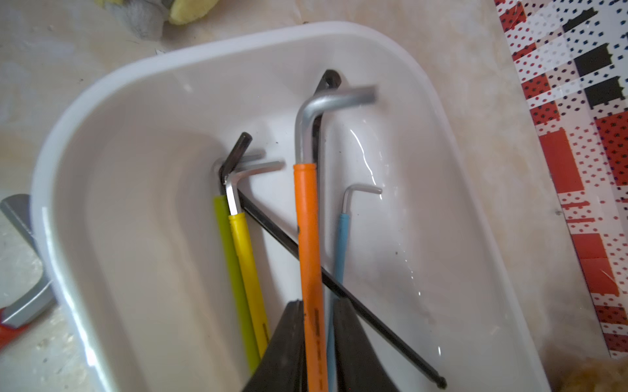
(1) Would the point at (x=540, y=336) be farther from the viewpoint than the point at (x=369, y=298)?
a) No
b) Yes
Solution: b)
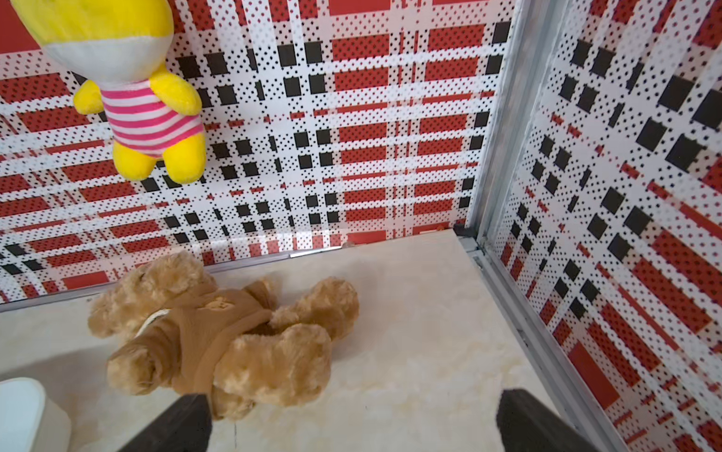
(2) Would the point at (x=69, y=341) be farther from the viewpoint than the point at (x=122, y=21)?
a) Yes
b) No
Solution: a)
